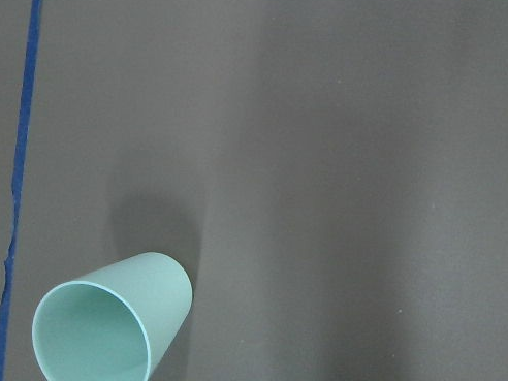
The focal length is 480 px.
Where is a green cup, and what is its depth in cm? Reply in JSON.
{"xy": [105, 326], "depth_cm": 32.0}
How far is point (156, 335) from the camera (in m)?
0.273
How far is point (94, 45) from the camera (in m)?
0.347
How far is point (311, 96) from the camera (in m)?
0.314
